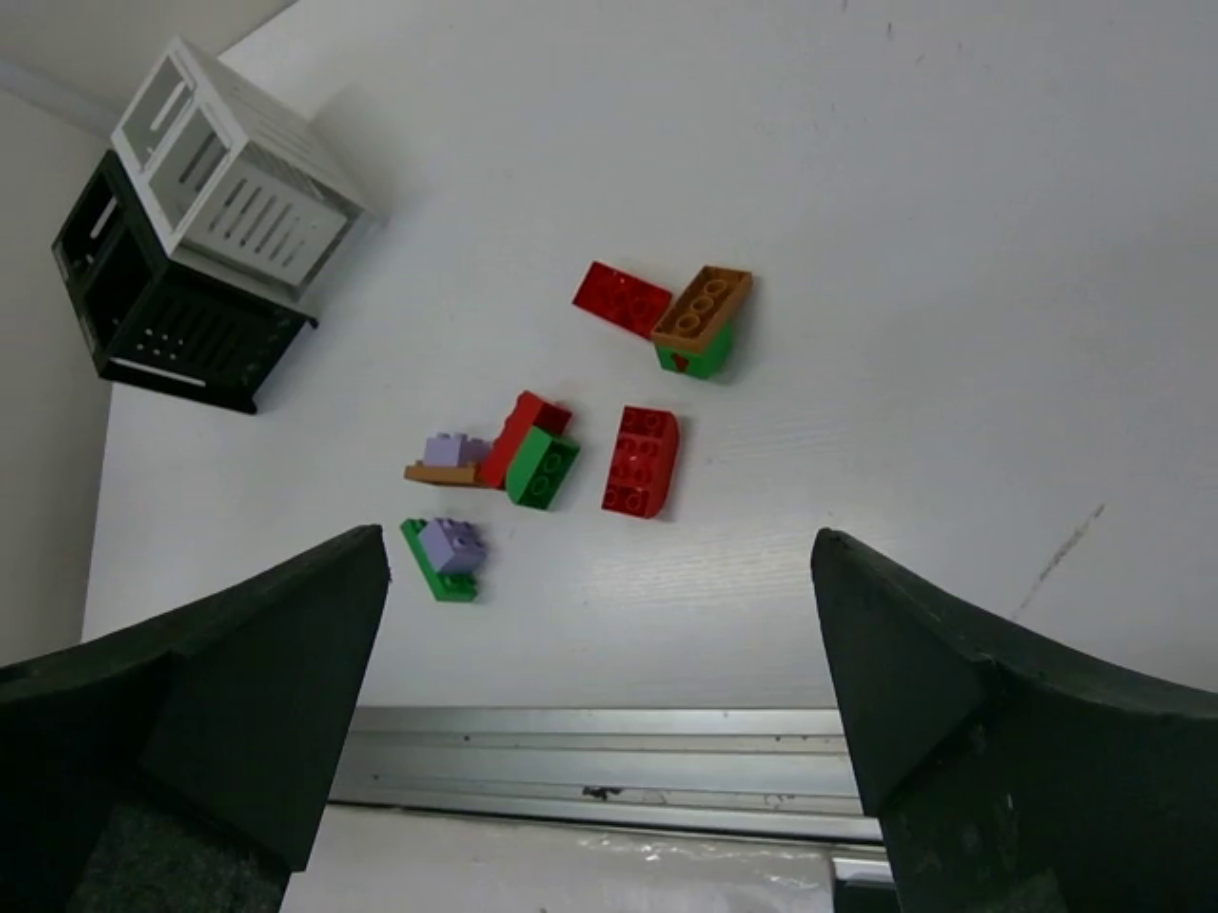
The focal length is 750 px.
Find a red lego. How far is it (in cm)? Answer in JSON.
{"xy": [649, 432], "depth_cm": 43.5}
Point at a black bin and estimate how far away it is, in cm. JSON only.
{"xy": [166, 328], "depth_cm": 56.8}
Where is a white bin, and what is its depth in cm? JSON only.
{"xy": [252, 204], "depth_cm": 55.1}
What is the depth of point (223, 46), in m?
0.820
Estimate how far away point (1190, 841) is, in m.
0.054
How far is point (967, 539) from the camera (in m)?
0.356
